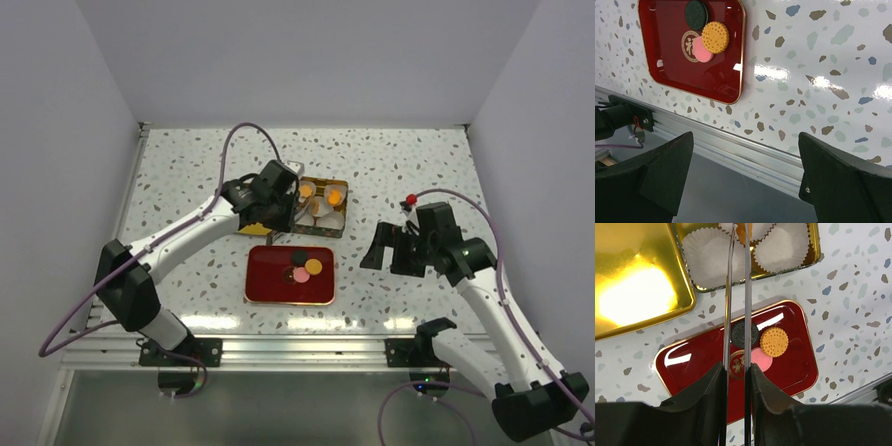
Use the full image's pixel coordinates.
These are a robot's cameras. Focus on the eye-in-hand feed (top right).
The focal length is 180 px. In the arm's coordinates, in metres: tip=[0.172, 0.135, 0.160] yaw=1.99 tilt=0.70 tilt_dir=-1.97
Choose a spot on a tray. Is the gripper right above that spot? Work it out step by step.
Tray: pixel (669, 56)
Spot straight below the gripper: (797, 92)
Gap right in the image ≈ -0.271 m
Gap up in the image ≈ 0.044 m
Image right, in the arm's axes = (cos(yaw), sin(yaw)) = (cos(1.99), sin(1.99)) = (-0.407, 0.913)
Image up, in the arm's axes = (-sin(yaw), cos(yaw)) = (-0.913, -0.407)
Move = gap right × image right + gap up × image up = -0.271 × (-0.407, 0.913) + 0.044 × (-0.913, -0.407) = (0.070, -0.265) m
Goal = tip + move = (0.172, 0.135) + (0.070, -0.265) = (0.242, -0.130) m
Distance to move = √(0.070² + (-0.265)²) = 0.274 m
Lined up (within 0.02 m)? 0.274 ≥ 0.02, so no
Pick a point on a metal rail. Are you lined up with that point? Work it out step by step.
Metal rail: pixel (748, 151)
Spot straight below the gripper: (797, 92)
Gap right in the image ≈ -0.086 m
Gap up in the image ≈ -0.131 m
Image right, in the arm's axes = (cos(yaw), sin(yaw)) = (cos(1.99), sin(1.99)) = (-0.407, 0.913)
Image up, in the arm's axes = (-sin(yaw), cos(yaw)) = (-0.913, -0.407)
Move = gap right × image right + gap up × image up = -0.086 × (-0.407, 0.913) + (-0.131) × (-0.913, -0.407) = (0.155, -0.025) m
Goal = tip + move = (0.172, 0.135) + (0.155, -0.025) = (0.327, 0.110) m
Distance to move = √(0.155² + (-0.025)²) = 0.157 m
Lined up (within 0.02 m)? 0.157 ≥ 0.02, so no
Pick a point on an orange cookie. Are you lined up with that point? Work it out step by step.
Orange cookie: pixel (715, 37)
Spot straight below the gripper: (797, 92)
Gap right in the image ≈ -0.132 m
Gap up in the image ≈ 0.077 m
Image right, in the arm's axes = (cos(yaw), sin(yaw)) = (cos(1.99), sin(1.99)) = (-0.407, 0.913)
Image up, in the arm's axes = (-sin(yaw), cos(yaw)) = (-0.913, -0.407)
Move = gap right × image right + gap up × image up = -0.132 × (-0.407, 0.913) + 0.077 × (-0.913, -0.407) = (-0.017, -0.152) m
Goal = tip + move = (0.172, 0.135) + (-0.017, -0.152) = (0.155, -0.017) m
Distance to move = √((-0.017)² + (-0.152)²) = 0.153 m
Lined up (within 0.02 m)? 0.153 ≥ 0.02, so no
